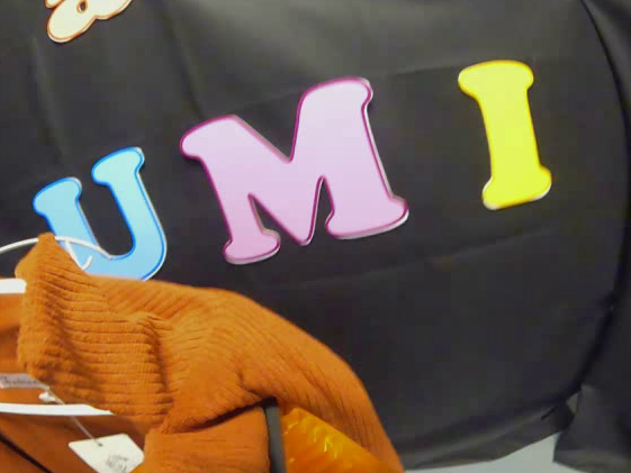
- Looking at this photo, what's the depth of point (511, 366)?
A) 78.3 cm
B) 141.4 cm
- A
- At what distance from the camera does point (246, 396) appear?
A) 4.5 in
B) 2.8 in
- A
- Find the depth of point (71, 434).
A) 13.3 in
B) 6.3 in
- B
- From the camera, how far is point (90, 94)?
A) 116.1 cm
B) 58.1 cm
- B
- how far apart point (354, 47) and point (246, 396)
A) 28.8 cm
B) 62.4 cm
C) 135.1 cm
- B
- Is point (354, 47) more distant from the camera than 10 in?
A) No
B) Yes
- B
